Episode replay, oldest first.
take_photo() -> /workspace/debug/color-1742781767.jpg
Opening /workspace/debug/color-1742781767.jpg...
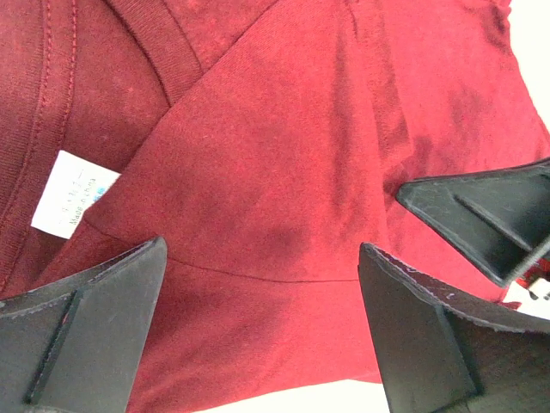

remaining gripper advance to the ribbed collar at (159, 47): 5 cm
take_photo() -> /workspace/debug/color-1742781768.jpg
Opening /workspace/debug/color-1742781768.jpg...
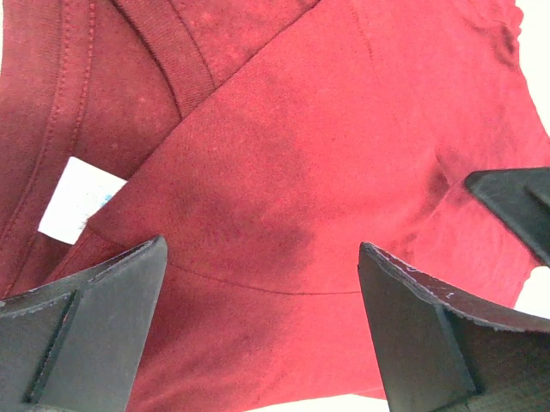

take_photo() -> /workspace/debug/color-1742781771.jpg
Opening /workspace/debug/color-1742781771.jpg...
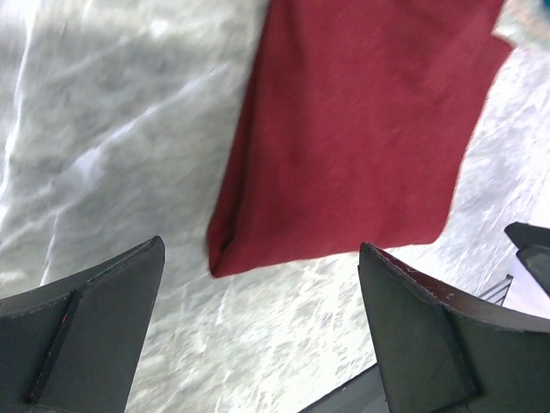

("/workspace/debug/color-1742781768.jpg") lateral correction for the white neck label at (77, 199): left
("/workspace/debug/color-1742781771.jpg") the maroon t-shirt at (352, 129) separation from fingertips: 11 cm
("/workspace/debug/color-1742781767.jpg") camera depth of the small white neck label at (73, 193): 13 cm
